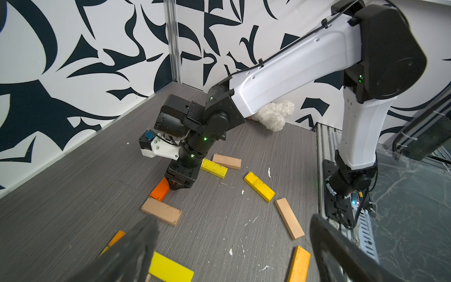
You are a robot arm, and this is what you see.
Distance from the end of the fingers to the red-orange block at <159, 189>, please. Tell me briefly.
roughly 36.5 cm
